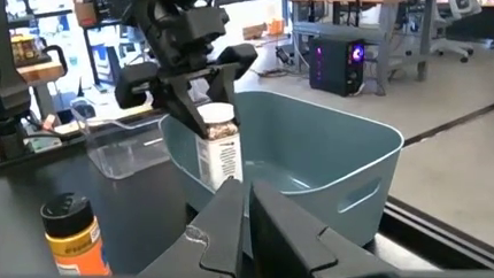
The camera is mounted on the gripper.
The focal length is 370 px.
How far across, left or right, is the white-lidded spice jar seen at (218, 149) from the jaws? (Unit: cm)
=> Left by 0.8 cm
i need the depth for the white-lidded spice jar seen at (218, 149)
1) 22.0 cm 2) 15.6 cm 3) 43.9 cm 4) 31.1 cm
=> 3
